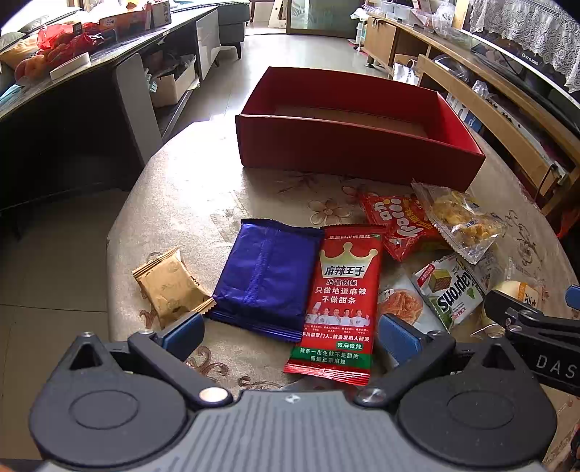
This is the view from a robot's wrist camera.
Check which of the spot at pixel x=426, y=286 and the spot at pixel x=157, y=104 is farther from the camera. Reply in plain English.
The spot at pixel x=157, y=104, I'd say.
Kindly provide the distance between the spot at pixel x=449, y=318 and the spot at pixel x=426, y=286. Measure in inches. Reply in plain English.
My estimate is 1.3 inches.
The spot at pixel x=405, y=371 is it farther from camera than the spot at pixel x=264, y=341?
nope
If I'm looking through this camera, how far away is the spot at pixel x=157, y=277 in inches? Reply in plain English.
Estimated at 8.2 inches.
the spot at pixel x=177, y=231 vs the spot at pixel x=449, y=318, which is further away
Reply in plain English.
The spot at pixel x=177, y=231 is the more distant one.
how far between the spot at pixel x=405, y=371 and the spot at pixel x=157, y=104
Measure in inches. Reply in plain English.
Roughly 35.2 inches in a straight line.
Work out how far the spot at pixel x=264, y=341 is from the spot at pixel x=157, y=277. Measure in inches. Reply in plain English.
About 4.1 inches.
